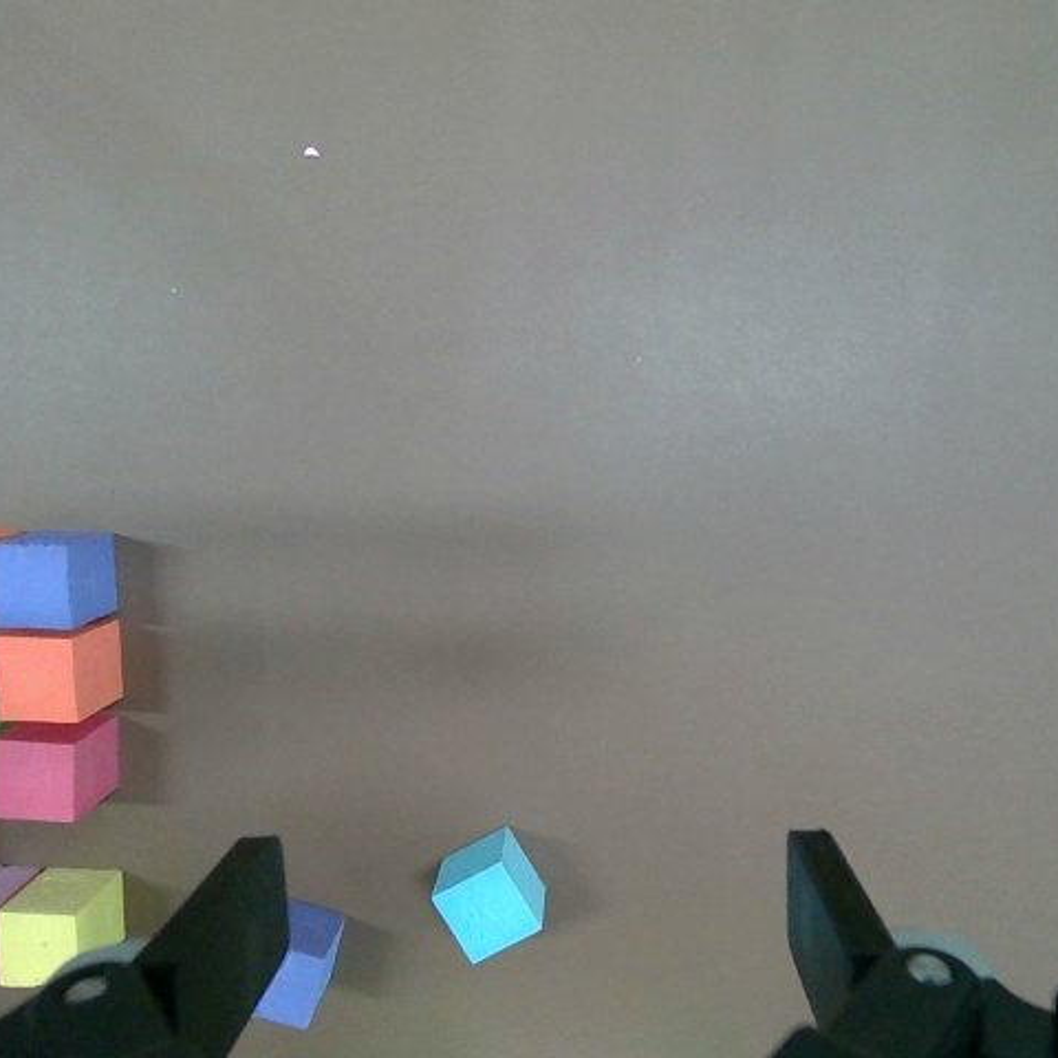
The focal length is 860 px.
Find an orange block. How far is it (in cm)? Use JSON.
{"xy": [54, 677], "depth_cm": 58.8}
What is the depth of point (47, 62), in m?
0.594
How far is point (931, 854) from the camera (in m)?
0.667
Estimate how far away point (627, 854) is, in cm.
67.0
